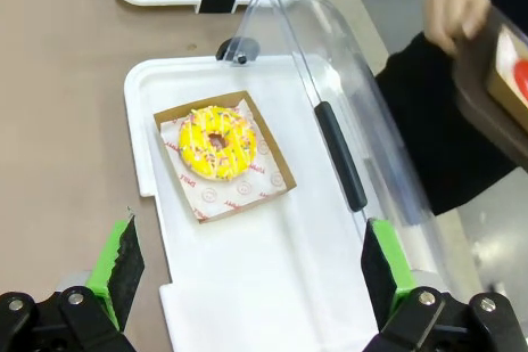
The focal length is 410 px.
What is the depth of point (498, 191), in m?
1.88
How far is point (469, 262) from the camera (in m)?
1.58
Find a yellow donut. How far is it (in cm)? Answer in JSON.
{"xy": [211, 125], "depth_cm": 48.9}
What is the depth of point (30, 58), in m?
0.50
